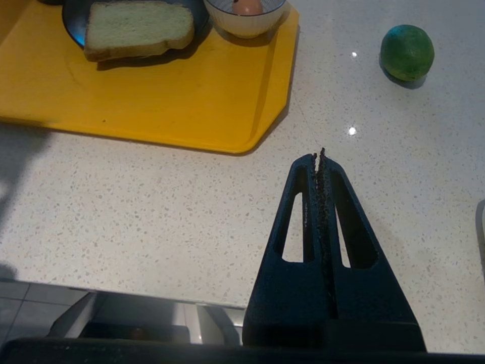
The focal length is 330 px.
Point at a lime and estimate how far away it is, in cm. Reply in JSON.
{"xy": [406, 56], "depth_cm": 41.6}
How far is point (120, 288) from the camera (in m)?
0.317
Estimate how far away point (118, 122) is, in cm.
39.7
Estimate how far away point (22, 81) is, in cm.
41.2
